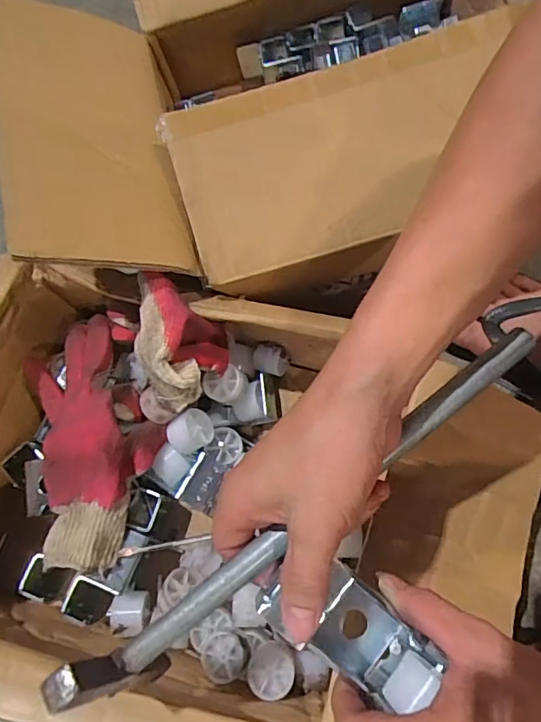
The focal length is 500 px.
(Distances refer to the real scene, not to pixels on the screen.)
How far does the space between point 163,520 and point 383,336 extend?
12.52 inches

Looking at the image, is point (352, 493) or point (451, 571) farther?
point (451, 571)

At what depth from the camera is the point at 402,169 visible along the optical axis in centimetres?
38.5

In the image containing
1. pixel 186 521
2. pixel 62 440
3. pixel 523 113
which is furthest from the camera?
pixel 186 521

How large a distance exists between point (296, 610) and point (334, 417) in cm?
9.7

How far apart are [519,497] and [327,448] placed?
0.800 feet

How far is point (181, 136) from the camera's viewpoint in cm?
39.2

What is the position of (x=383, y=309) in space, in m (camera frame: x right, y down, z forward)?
(0.051, -0.023, 0.227)

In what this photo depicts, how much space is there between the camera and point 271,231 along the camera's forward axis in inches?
15.42

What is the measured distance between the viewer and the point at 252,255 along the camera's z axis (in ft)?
1.283

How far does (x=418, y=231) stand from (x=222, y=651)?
33.8 cm

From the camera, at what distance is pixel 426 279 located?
0.223 metres

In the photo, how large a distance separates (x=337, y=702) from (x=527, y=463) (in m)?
0.242

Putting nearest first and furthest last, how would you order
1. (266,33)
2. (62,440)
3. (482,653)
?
(482,653)
(62,440)
(266,33)

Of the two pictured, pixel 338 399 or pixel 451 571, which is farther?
pixel 451 571

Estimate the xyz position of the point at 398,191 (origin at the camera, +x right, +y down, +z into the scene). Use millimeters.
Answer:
(99, -131, 385)

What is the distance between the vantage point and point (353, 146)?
39.1 cm

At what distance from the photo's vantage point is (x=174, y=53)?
521mm

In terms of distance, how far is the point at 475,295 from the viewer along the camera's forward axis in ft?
0.753

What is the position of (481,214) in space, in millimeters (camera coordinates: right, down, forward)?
(91, -63, 216)

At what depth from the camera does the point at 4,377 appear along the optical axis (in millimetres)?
443

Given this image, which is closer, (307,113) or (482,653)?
(482,653)

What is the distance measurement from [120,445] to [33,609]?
0.163m
